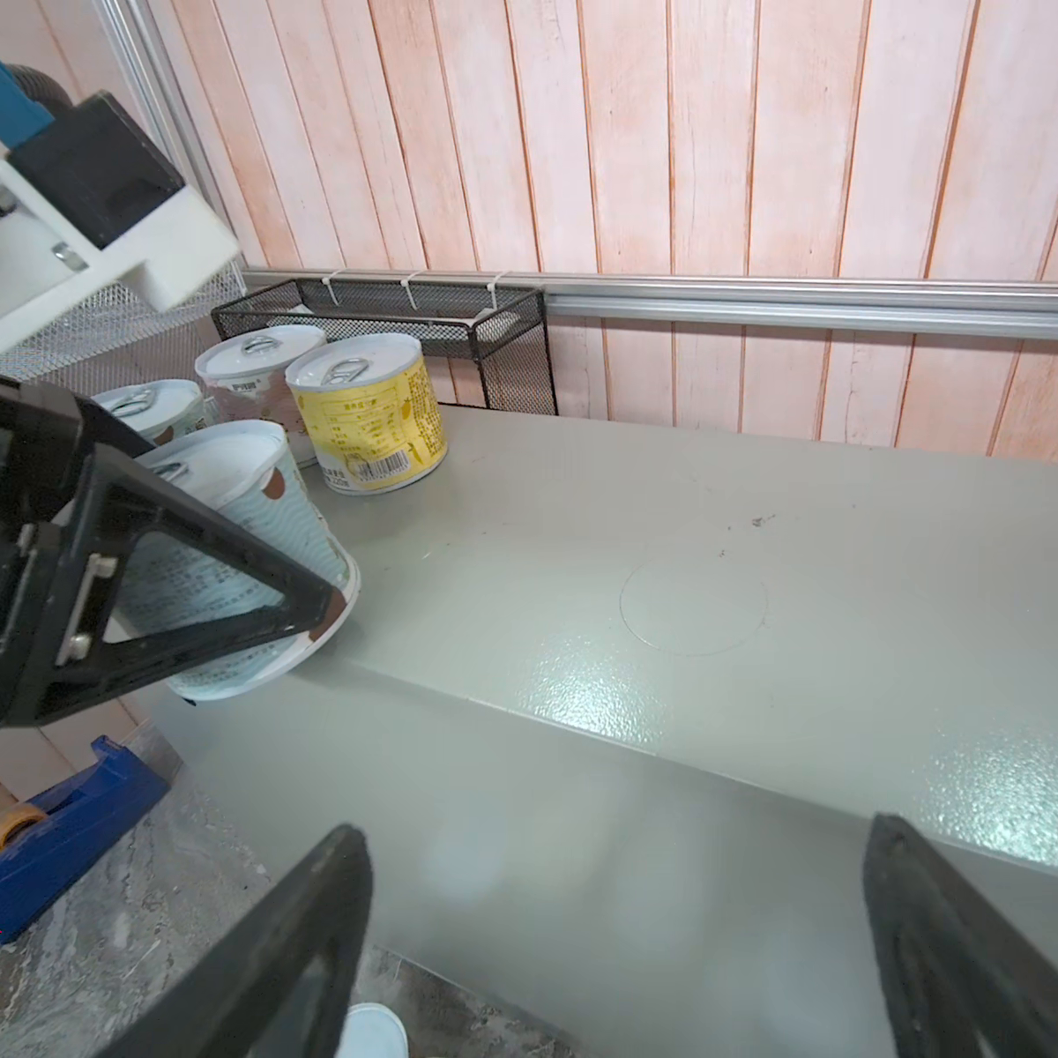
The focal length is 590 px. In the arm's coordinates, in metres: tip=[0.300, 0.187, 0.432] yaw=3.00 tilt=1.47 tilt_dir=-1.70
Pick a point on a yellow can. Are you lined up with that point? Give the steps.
Yellow can: pixel (361, 380)
Going straight down, the gripper lands at: (634, 1046)
Error right in the picture ≈ -0.125 m
Error up in the picture ≈ 0.244 m
Picture right, in the arm's axes = (cos(yaw), sin(yaw)) = (cos(3.00), sin(3.00)) = (-0.990, 0.141)
Picture up, in the arm's axes = (-sin(yaw), cos(yaw)) = (-0.141, -0.990)
Move = error right × picture right + error up × picture up = -0.125 × (-0.990, 0.141) + 0.244 × (-0.141, -0.990) = (0.089, -0.259) m
New position = tip + move = (0.300, 0.187) + (0.089, -0.259) = (0.389, -0.072) m
Length of the move = √(0.089² + (-0.259)²) = 0.274 m
Lined up (within 0.02 m)? 0.274 ≥ 0.02, so no
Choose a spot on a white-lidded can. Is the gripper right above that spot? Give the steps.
White-lidded can: pixel (227, 465)
Going straight down, the gripper lands at: (634, 1046)
Error right in the picture ≈ -0.130 m
Error up in the picture ≈ 0.134 m
Picture right, in the arm's axes = (cos(yaw), sin(yaw)) = (cos(3.00), sin(3.00)) = (-0.990, 0.141)
Picture up, in the arm's axes = (-sin(yaw), cos(yaw)) = (-0.141, -0.990)
Move = error right × picture right + error up × picture up = -0.130 × (-0.990, 0.141) + 0.134 × (-0.141, -0.990) = (0.110, -0.151) m
New position = tip + move = (0.300, 0.187) + (0.110, -0.151) = (0.410, 0.036) m
Length of the move = √(0.110² + (-0.151)²) = 0.187 m
Lined up (within 0.02 m)? 0.187 ≥ 0.02, so no
